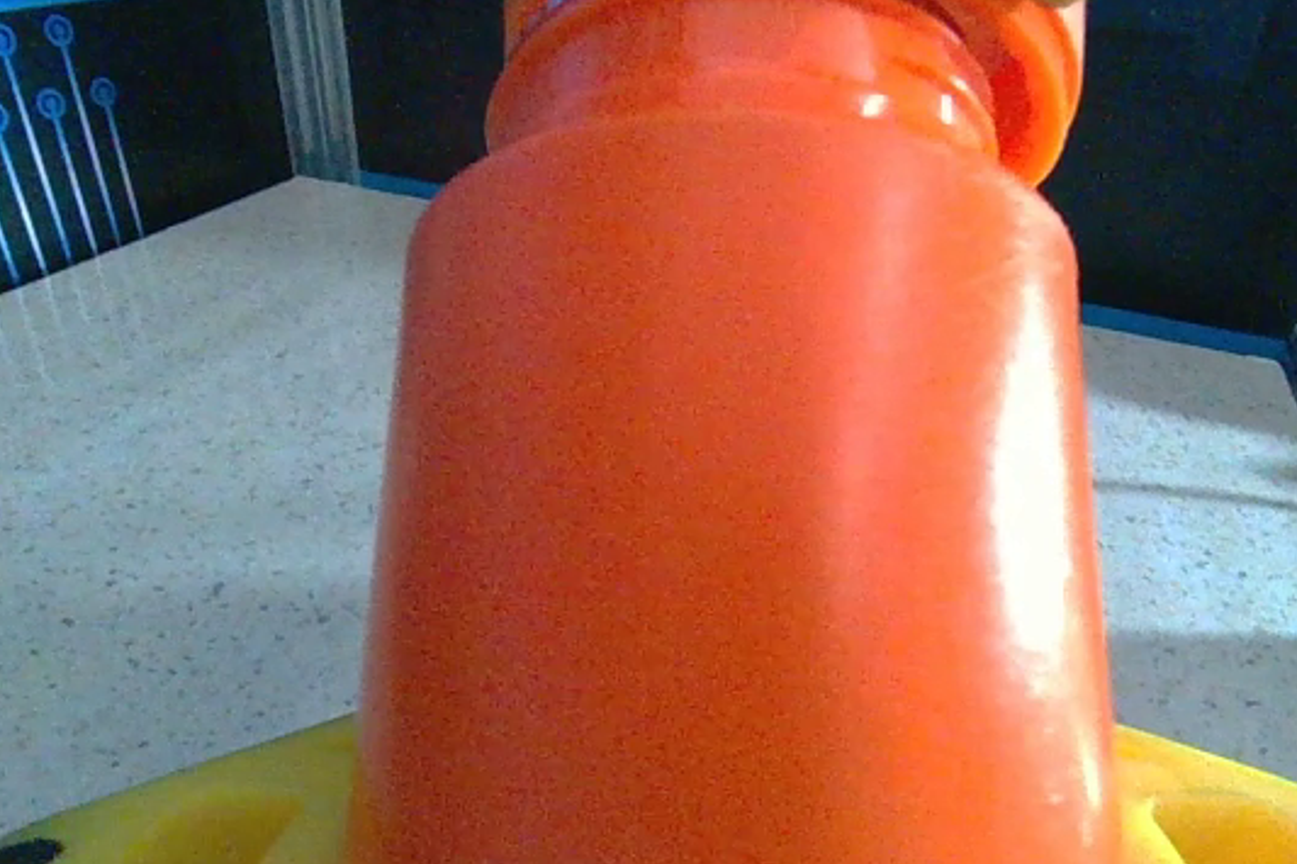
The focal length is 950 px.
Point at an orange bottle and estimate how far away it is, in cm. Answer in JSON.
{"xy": [738, 685], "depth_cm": 4.8}
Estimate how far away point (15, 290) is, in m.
0.537
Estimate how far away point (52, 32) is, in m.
0.557
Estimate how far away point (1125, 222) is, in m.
0.615
